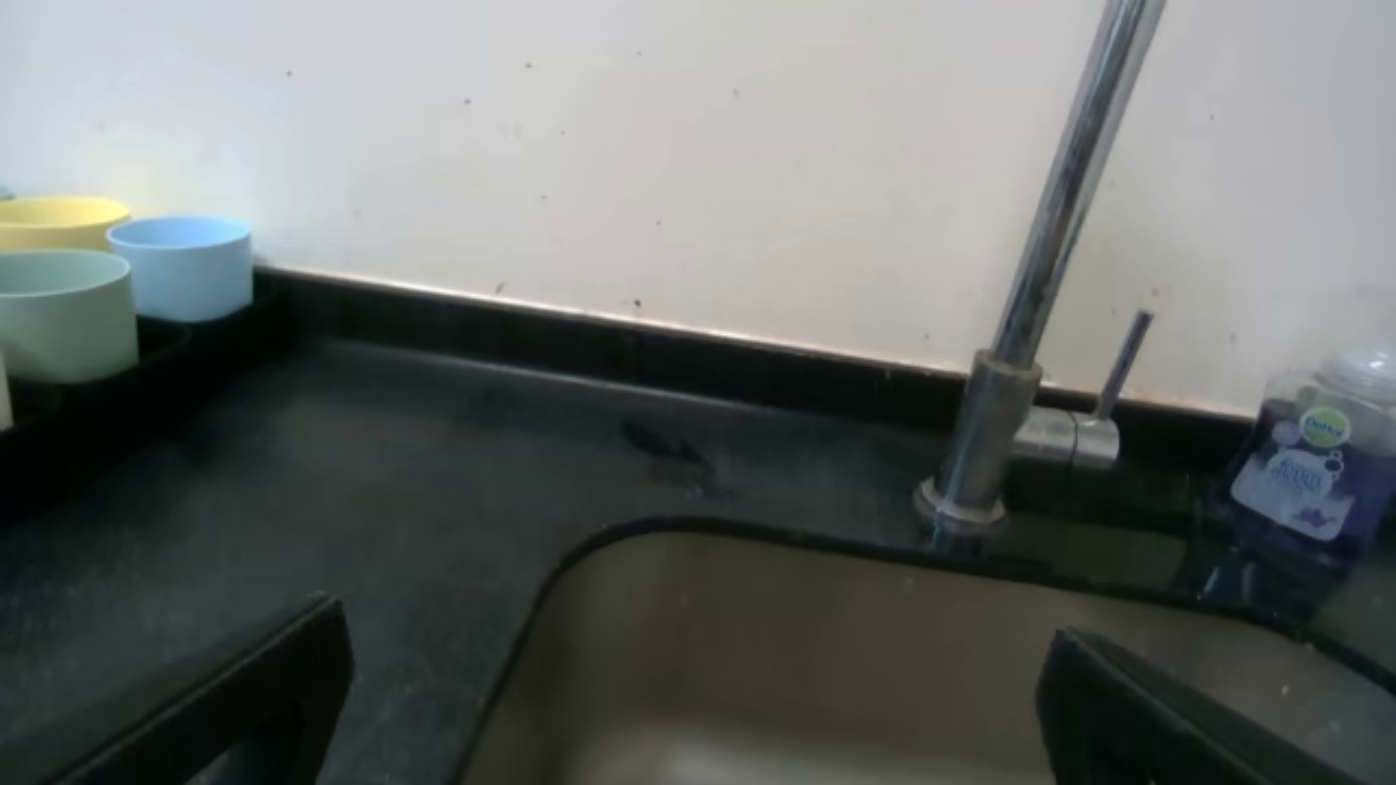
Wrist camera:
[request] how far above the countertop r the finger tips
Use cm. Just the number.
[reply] 17
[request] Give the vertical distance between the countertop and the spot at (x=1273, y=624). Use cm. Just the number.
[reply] 0
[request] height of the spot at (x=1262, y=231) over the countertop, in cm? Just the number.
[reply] 17
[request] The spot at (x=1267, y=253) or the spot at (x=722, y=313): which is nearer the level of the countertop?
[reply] spot at (x=722, y=313)
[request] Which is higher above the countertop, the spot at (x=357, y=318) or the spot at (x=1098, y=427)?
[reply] spot at (x=1098, y=427)
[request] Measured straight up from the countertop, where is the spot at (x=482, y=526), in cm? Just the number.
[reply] 0
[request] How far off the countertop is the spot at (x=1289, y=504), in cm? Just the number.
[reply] 3
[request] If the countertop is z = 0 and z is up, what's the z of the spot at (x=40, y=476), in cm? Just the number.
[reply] 2
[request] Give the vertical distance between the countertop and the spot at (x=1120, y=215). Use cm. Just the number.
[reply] 17
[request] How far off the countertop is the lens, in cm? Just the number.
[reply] 24
